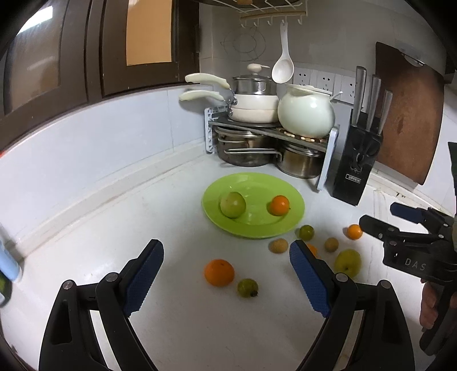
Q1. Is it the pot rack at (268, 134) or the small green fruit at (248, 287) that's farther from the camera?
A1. the pot rack

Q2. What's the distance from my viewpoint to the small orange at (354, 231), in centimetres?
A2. 27.9 cm

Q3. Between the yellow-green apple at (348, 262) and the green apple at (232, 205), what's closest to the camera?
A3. the yellow-green apple

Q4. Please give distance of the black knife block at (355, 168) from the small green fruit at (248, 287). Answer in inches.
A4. 14.6 in

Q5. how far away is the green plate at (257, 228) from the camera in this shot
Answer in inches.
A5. 12.3 in

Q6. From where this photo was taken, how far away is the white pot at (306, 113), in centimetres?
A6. 34.3 cm

